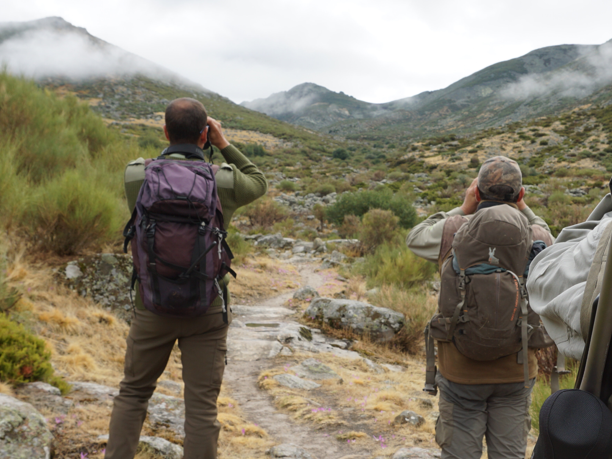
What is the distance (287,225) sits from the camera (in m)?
20.3

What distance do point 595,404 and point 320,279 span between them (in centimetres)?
1218

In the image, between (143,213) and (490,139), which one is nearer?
(143,213)

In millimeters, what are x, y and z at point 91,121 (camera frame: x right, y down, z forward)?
(-4019, -2044, 11296)

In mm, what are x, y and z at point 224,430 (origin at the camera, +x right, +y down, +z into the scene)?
(-687, 1767, 4834)

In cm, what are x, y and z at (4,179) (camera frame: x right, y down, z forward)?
(-351, -57, 713)

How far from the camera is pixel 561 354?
1.23 meters

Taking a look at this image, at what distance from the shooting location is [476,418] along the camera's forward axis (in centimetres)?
278

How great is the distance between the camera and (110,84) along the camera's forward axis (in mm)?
83999

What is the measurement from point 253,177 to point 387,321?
6057 mm

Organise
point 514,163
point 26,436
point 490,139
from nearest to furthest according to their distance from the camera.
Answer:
1. point 514,163
2. point 26,436
3. point 490,139

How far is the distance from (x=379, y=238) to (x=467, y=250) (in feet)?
45.3

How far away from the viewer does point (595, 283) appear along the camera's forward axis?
0.97 m

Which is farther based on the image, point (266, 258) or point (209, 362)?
point (266, 258)

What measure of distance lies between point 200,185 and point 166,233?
302 millimetres

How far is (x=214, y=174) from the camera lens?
3189 millimetres

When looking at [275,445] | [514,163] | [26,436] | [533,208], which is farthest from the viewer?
[533,208]

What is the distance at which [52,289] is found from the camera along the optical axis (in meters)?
7.05

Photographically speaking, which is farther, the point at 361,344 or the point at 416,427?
the point at 361,344

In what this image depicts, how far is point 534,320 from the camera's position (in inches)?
104

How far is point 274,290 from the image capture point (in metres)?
11.7

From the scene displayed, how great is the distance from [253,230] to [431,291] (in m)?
9.92

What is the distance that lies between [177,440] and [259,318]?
5.09 meters
